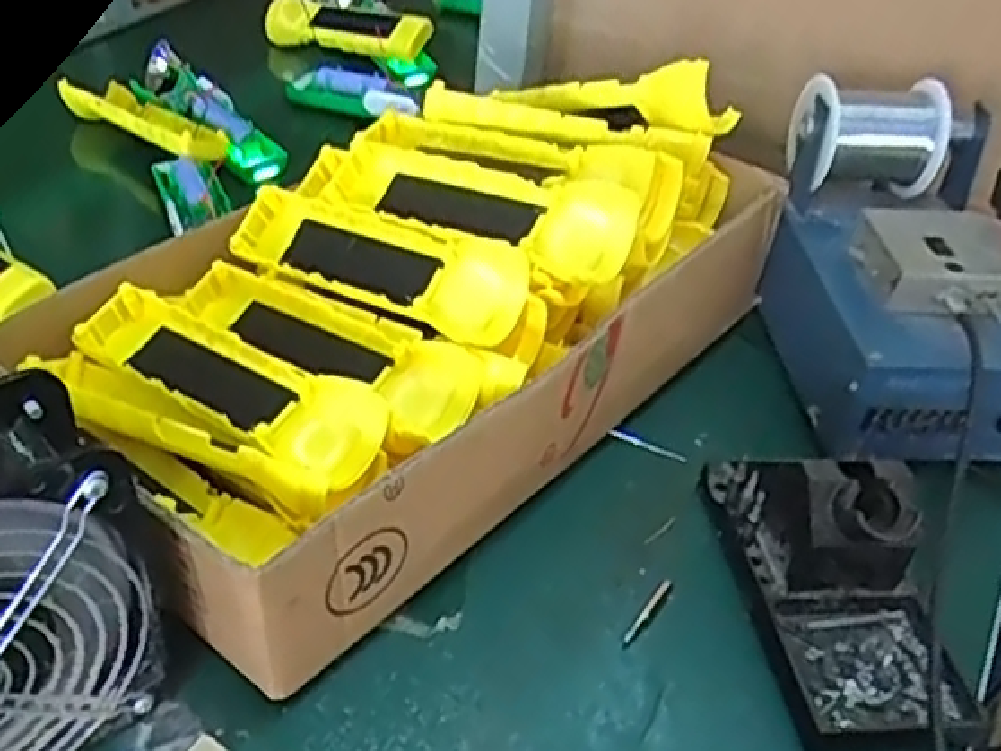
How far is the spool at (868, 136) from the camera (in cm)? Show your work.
Edge pixels: (787, 135), (951, 135)
Real size: about 9.7 cm
Size in the image = 951 - 787 = 164 px
Focal length: about 1020 px
Distance = focal length * real size / size in the image = 1020 * 9.7 / 164 = 60.3 cm
